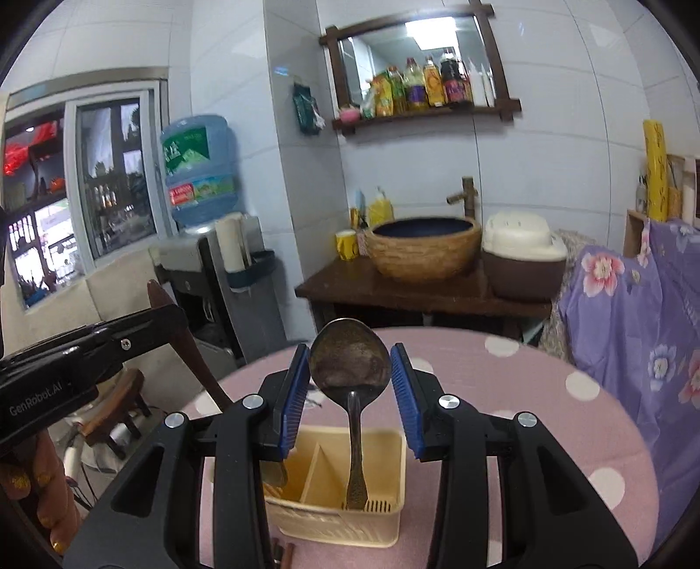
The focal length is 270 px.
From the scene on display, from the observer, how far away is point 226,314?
2.767ft

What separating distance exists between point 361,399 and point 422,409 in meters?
0.041

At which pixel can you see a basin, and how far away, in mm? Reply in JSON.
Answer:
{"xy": [422, 247], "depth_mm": 689}

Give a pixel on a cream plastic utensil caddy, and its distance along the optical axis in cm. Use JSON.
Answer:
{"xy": [332, 512], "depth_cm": 12.3}

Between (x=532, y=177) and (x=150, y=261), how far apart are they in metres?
1.526

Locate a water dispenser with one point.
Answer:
(205, 244)

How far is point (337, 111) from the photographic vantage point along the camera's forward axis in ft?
3.338

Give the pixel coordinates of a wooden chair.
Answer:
(118, 410)

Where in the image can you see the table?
(583, 435)

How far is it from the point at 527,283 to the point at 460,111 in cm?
65.5

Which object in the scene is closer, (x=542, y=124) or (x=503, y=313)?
(x=503, y=313)

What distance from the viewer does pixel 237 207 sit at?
93.4 cm

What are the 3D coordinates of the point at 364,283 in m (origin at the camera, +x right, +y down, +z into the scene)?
(0.044, 0.004, 0.845)

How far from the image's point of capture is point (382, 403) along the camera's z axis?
1.287 feet

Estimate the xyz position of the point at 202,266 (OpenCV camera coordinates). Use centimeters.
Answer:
(-45.6, -5.0, 74.2)

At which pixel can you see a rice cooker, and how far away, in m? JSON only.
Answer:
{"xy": [520, 254], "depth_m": 0.517}

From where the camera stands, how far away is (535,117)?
690mm

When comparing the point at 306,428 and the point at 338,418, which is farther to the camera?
the point at 338,418

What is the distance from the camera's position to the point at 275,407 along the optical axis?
0.081 metres

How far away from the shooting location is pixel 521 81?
0.647 meters

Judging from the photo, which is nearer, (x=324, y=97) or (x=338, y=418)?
(x=338, y=418)

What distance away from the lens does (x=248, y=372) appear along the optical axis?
0.504 meters

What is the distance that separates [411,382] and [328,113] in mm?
1201
